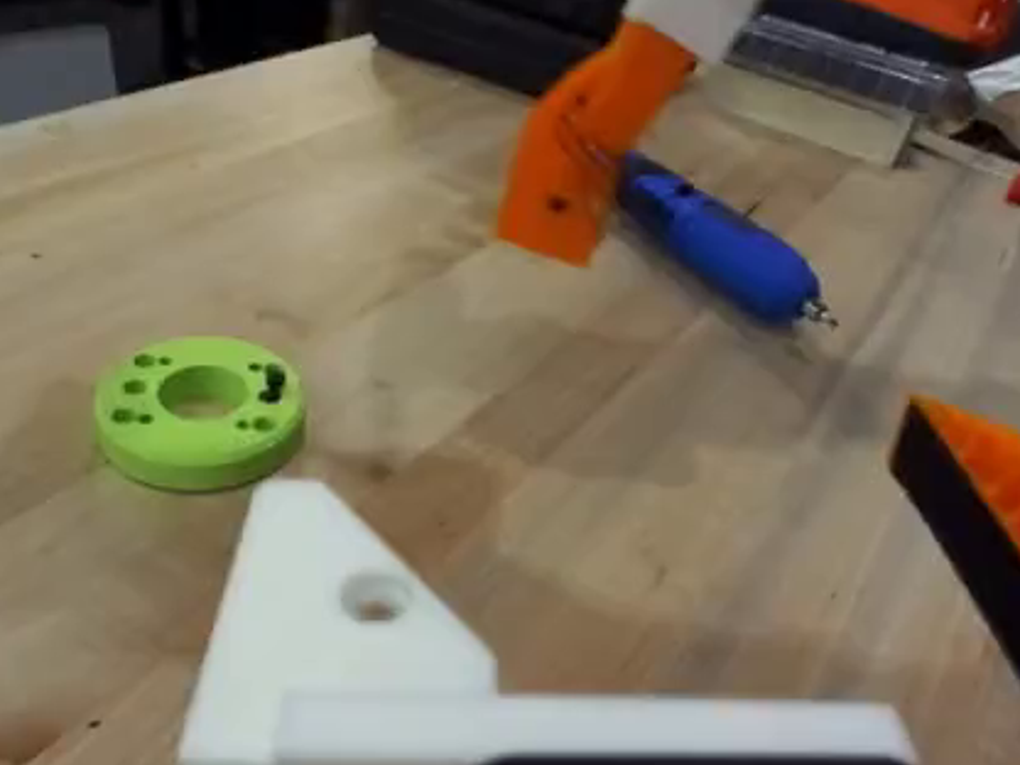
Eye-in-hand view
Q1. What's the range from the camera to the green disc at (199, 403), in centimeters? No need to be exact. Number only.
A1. 41

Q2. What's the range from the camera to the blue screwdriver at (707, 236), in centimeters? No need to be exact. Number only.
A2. 56

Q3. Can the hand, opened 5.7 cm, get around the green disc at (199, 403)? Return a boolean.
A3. false

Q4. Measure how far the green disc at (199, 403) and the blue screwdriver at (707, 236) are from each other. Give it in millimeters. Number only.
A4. 326

